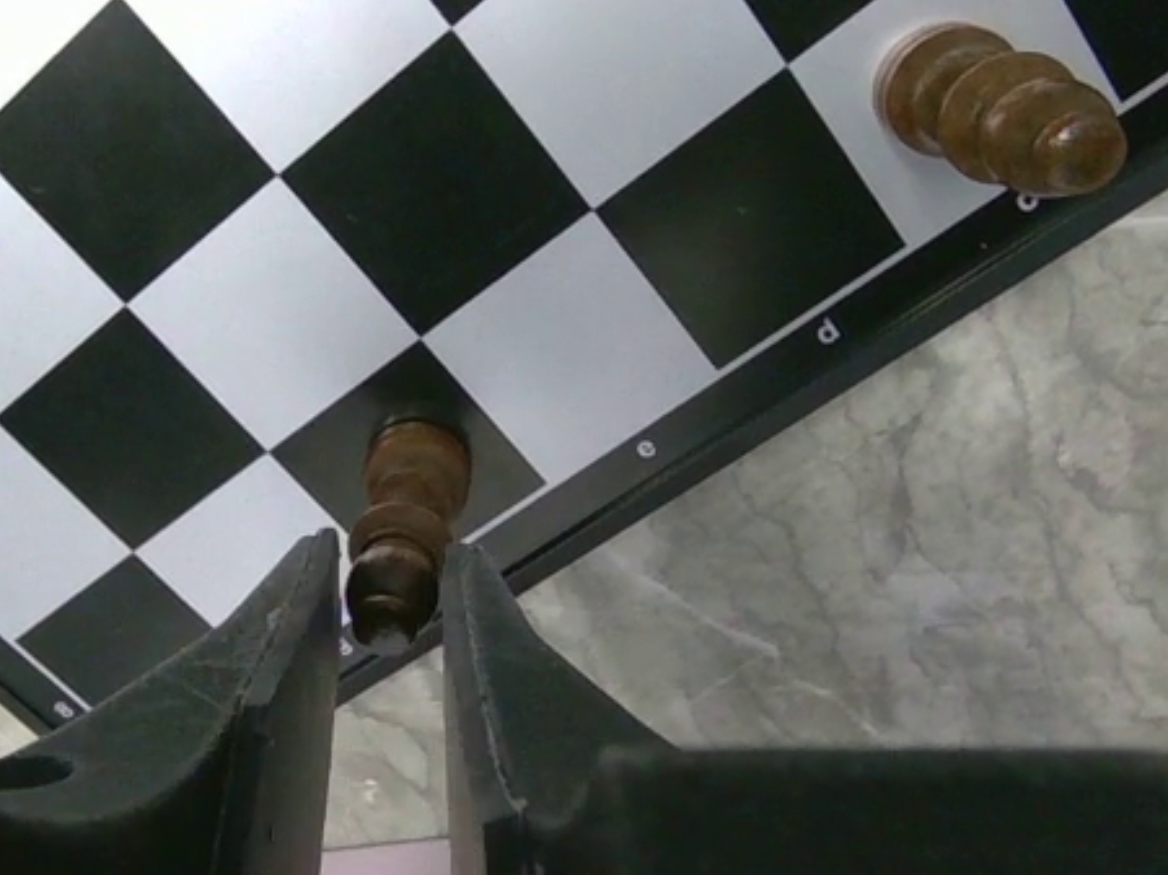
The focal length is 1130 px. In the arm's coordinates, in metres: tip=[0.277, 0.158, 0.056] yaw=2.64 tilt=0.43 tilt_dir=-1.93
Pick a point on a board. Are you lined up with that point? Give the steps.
Board: pixel (66, 148)
Going straight down, the gripper lands at: (393, 541)
Gap right in the picture ≈ -0.049 m
Gap up in the picture ≈ 0.047 m
Picture right, in the arm's axes = (cos(yaw), sin(yaw)) = (cos(2.64), sin(2.64)) = (-0.877, 0.481)
Picture up, in the arm's axes = (-sin(yaw), cos(yaw)) = (-0.481, -0.877)
Move = gap right * picture right + gap up * picture up = -0.049 * (-0.877, 0.481) + 0.047 * (-0.481, -0.877) = (0.020, -0.065) m
Target = tip + move = (0.277, 0.158) + (0.020, -0.065) = (0.297, 0.093) m
Distance to move = sqrt(0.020^2 + (-0.065)^2) = 0.068 m
Lined up (within 0.02 m)? 0.068 >= 0.02, so no
